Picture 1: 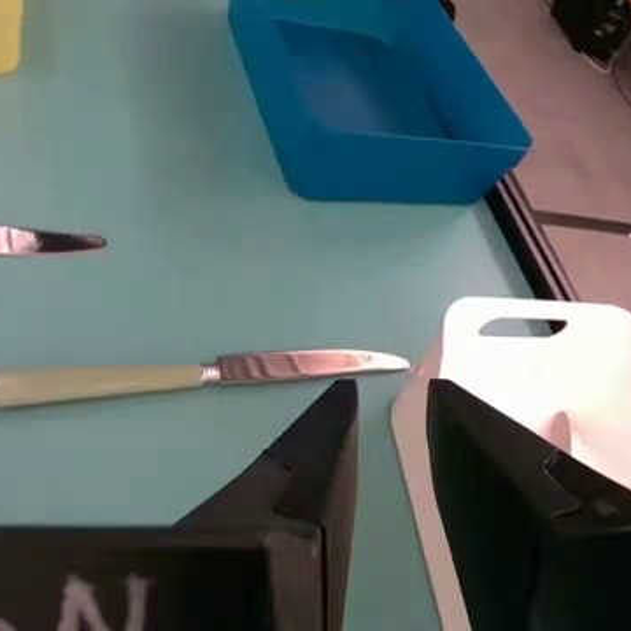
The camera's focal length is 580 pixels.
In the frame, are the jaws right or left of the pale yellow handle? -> right
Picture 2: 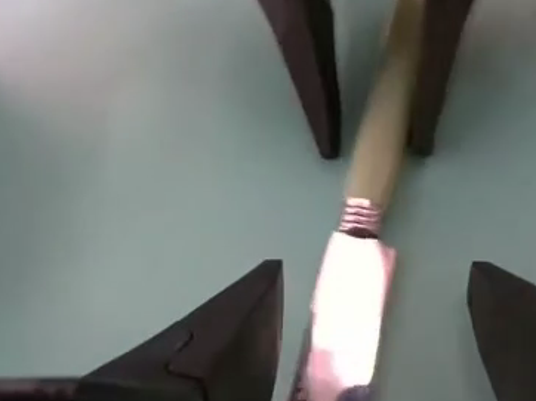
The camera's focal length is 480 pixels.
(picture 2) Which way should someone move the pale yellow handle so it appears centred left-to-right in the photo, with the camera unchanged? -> left
